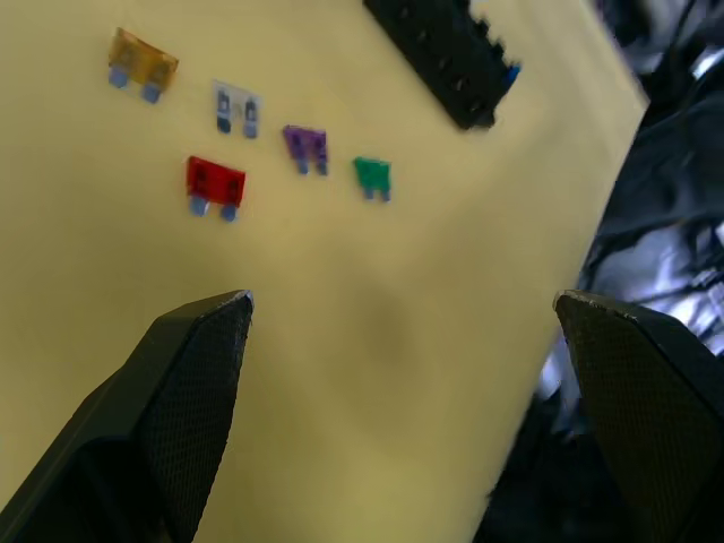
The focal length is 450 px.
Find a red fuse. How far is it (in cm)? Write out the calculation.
Location: (216, 182)
Edges: (186, 184), (242, 194)
Apparent size = sqrt((242 - 186)^2 + (194 - 184)^2) = 57 px
Actual size: about 1.8 cm
Distance = focal length * actual size / apparent size = 450 * 1.8 / 57 = 14.2 cm
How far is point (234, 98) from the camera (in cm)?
16.8
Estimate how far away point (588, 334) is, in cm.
9.0
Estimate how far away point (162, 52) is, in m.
0.147
